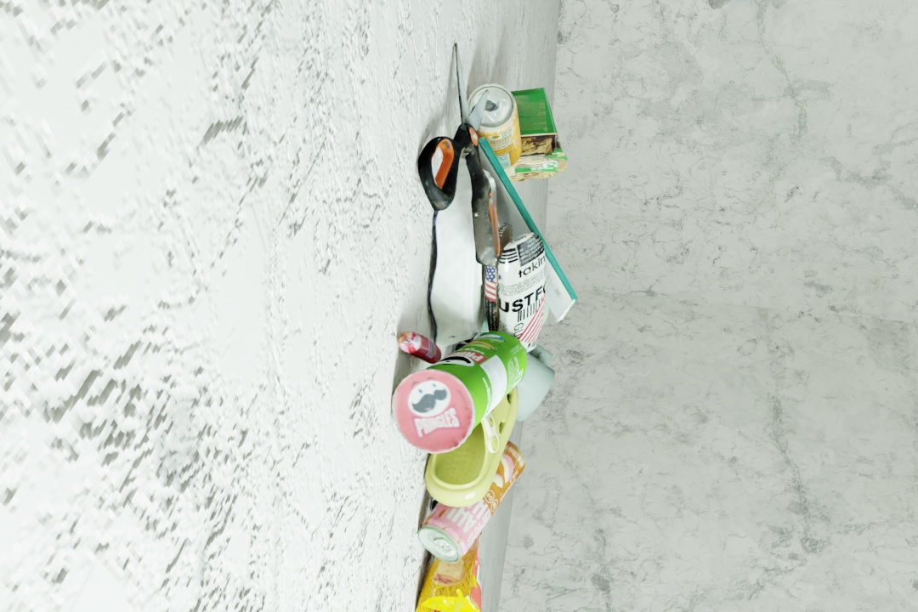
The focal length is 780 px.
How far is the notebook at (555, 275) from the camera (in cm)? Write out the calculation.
Edge pixels: (483, 138), (561, 321)
Physical size across the line of sight ~ 23.3 cm
Size in pixels = sqrt((561 - 483)**2 + (321 - 138)**2) = 199 px
Depth = focal length * physical size / size in pixels = 780 * 23.3 / 199 = 91.3 cm
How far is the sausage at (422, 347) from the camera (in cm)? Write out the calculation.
Edge pixels: (397, 337), (441, 356)
Physical size across the line of sight ~ 4.3 cm
Size in pixels = sqrt((441 - 397)**2 + (356 - 337)**2) = 48 px
Depth = focal length * physical size / size in pixels = 780 * 4.3 / 48 = 69.9 cm
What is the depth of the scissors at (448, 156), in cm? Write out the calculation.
Edge pixels: (455, 48), (492, 267)
Physical size across the line of sight ~ 20.9 cm
Size in pixels = sqrt((492 - 455)**2 + (267 - 48)**2) = 222 px
Depth = focal length * physical size / size in pixels = 780 * 20.9 / 222 = 73.4 cm
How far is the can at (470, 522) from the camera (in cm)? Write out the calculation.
Edge pixels: (515, 446), (432, 554)
Physical size across the line of sight ~ 15.6 cm
Size in pixels = sqrt((515 - 432)**2 + (554 - 446)**2) = 136 px
Depth = focal length * physical size / size in pixels = 780 * 15.6 / 136 = 89.5 cm
